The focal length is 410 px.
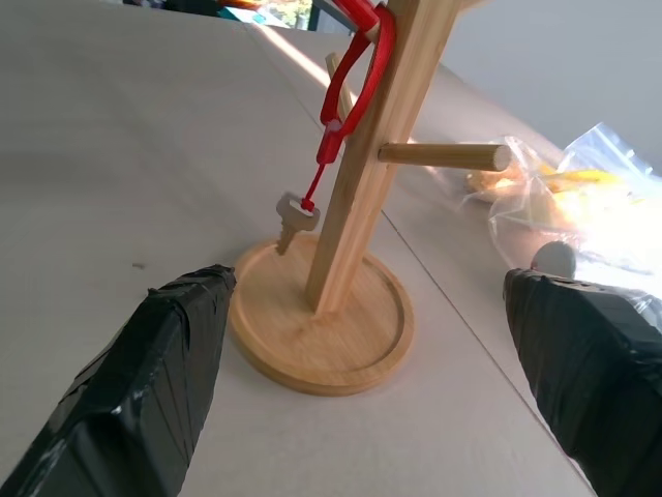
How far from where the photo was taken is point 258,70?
526mm

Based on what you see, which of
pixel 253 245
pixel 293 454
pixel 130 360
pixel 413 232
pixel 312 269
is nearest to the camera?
pixel 130 360

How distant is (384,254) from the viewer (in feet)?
1.08

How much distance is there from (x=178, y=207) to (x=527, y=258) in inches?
11.02

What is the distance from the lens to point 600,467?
6.7 centimetres

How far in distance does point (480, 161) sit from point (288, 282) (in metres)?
0.15

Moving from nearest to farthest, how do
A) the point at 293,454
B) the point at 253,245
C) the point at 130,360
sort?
the point at 130,360 → the point at 293,454 → the point at 253,245

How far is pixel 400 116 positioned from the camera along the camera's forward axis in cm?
17.7

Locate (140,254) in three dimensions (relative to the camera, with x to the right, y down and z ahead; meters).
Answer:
(-0.119, 0.004, 0.261)

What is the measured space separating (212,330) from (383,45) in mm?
127

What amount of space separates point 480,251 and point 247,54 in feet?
1.35

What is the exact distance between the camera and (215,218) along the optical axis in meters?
0.30

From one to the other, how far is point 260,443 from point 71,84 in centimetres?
37.2

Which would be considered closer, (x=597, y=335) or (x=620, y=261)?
(x=597, y=335)

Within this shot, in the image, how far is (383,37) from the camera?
0.511 feet

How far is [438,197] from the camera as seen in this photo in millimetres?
418

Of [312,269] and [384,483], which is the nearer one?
[384,483]

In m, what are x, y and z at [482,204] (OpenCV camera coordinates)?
(0.164, -0.045, 0.427)

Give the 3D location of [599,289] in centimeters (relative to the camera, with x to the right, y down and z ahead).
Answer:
(5.2, 0.8, 7.7)

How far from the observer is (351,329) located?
0.824ft

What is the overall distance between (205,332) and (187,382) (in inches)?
0.49

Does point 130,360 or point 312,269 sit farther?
point 312,269

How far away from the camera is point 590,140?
446 millimetres
